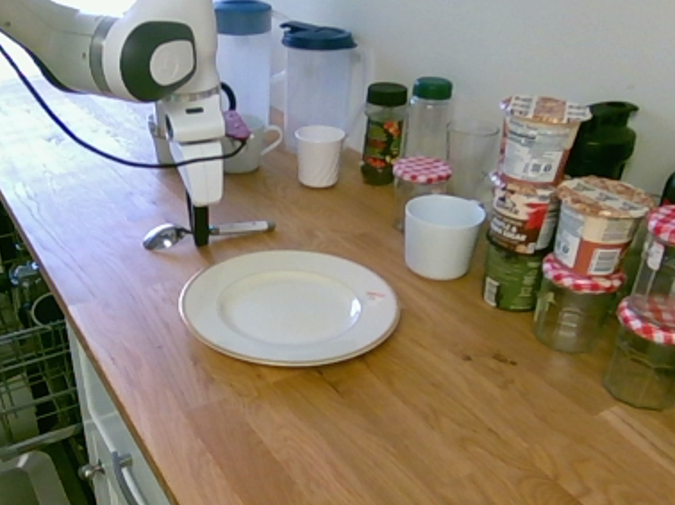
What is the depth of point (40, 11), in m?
0.751
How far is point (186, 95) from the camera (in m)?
0.835
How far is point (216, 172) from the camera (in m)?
0.836
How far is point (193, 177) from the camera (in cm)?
83.3
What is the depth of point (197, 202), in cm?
85.1
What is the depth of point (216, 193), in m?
0.849
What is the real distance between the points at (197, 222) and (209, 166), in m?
0.120
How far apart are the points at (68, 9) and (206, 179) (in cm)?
24.3
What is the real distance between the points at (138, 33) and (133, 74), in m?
0.042
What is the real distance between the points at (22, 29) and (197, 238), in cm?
34.0
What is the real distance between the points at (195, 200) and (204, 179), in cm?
2.9
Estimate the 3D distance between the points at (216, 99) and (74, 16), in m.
0.188
